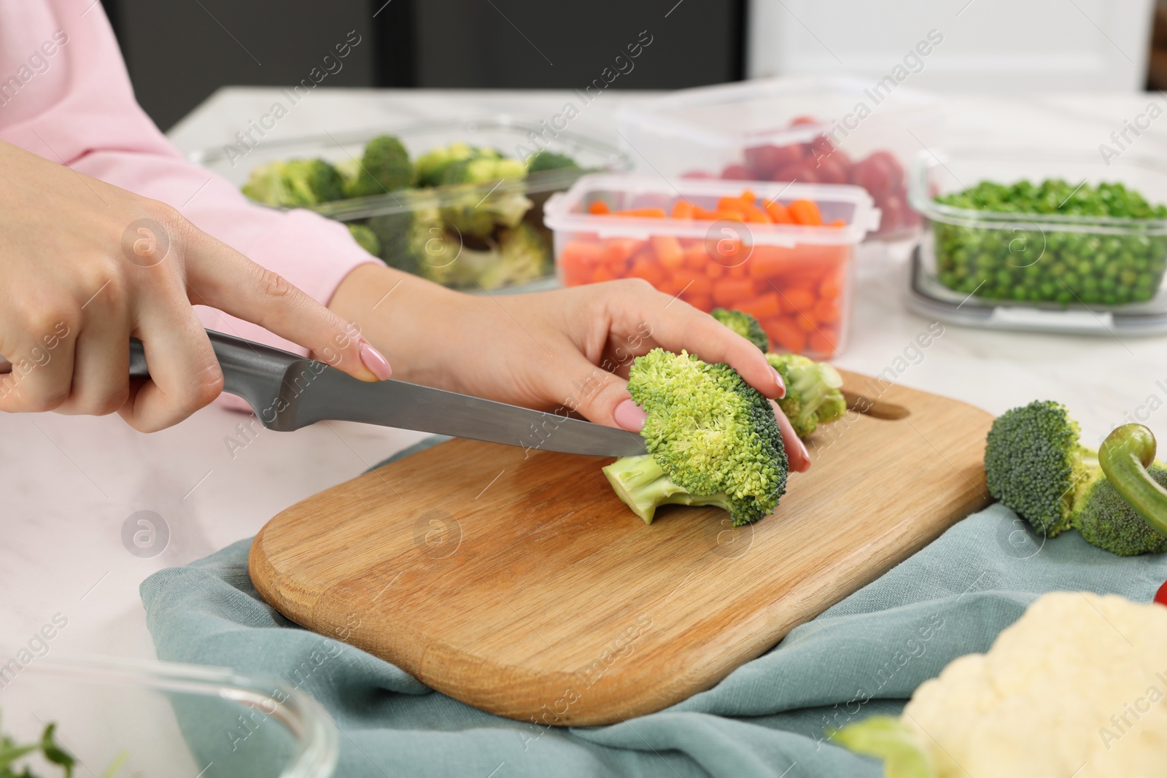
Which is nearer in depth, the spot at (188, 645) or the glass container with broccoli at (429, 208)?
The spot at (188, 645)

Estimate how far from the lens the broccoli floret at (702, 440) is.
52.4 cm

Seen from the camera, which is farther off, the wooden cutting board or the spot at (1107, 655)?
The wooden cutting board

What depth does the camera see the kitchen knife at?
52.4 cm

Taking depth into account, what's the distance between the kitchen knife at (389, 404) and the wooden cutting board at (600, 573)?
9.5 cm

